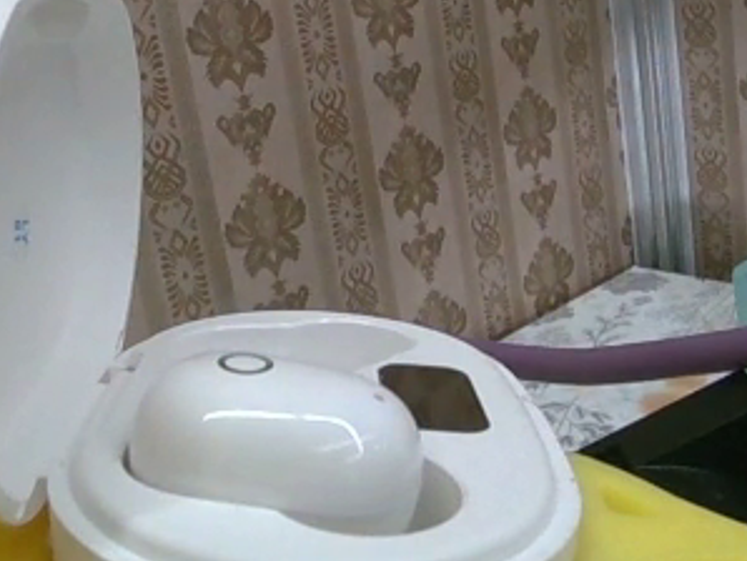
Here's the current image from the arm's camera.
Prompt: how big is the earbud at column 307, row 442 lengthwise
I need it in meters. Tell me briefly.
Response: 0.020 m end to end.

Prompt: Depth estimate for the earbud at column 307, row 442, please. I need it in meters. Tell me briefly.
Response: Maybe 0.065 m.

